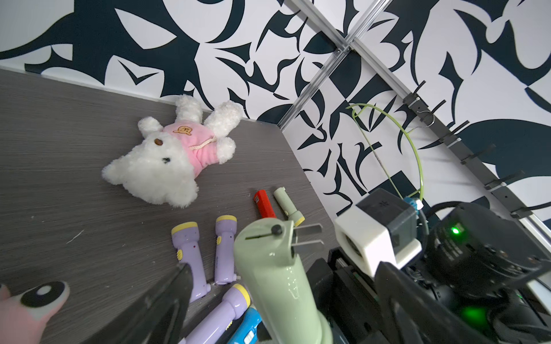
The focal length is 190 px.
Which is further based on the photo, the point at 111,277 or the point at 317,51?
the point at 317,51

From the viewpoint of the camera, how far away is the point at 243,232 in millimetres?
121

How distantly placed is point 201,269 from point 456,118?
0.761m

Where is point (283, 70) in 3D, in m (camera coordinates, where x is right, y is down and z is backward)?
(0.012, -0.339, -0.732)

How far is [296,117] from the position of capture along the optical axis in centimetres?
94.9

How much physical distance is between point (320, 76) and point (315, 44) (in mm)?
143

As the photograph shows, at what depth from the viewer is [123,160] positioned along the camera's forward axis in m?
0.327

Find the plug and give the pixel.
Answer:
[311, 229]

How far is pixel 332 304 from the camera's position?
18.2cm

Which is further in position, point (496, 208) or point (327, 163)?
point (327, 163)

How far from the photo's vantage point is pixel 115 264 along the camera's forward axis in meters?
0.301

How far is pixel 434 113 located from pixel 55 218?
873mm

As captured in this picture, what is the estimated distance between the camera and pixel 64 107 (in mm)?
387

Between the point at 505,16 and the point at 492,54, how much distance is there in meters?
0.089

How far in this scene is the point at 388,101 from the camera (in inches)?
26.91

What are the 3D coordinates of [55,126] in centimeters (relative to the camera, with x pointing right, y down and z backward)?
(-42.0, -6.7, -35.8)

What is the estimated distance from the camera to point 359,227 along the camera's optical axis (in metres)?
0.127

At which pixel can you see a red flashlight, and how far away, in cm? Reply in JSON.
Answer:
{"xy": [264, 203], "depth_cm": 53.0}

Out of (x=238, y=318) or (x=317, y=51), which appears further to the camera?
(x=317, y=51)
